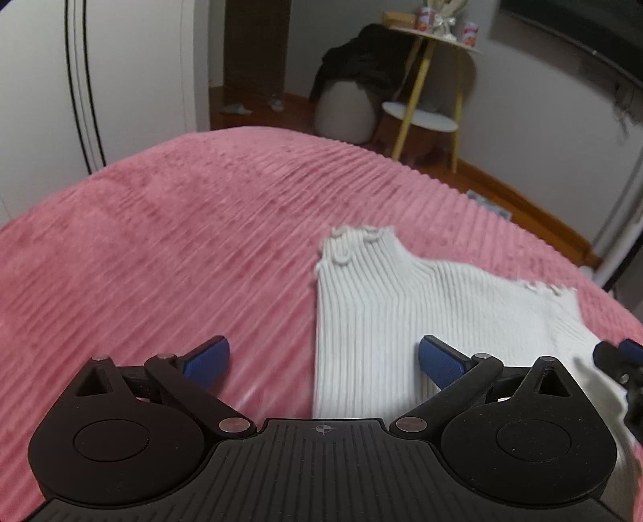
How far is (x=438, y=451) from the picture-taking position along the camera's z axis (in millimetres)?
51

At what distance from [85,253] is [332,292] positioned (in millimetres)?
215

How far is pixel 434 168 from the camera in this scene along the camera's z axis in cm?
152.1

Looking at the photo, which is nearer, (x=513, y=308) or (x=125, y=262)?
(x=513, y=308)

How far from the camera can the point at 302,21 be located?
1.592 metres

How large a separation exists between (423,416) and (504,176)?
1.697m

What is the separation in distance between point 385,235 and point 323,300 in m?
0.064

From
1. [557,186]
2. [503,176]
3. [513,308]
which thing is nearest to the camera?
[513,308]

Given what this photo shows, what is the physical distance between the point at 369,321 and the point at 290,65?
234.3 centimetres

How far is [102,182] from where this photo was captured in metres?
0.280

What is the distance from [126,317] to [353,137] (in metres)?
1.603

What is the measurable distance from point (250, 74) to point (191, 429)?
2.807 meters

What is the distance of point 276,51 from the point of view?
1.874 m

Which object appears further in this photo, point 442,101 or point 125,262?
point 442,101

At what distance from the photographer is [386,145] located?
1.535 m

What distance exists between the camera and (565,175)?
3.597 feet

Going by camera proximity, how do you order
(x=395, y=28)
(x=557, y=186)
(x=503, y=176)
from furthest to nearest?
(x=503, y=176)
(x=557, y=186)
(x=395, y=28)

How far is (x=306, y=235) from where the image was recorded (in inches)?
9.00

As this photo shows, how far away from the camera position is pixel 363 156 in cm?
34.1

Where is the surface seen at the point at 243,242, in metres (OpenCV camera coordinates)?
(-0.060, -0.018, 0.221)

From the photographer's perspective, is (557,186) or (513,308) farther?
(557,186)

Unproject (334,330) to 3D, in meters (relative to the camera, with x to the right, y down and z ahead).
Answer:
(0.006, 0.034, 0.156)

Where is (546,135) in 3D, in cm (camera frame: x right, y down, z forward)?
(111.5, -65.1, 107.1)
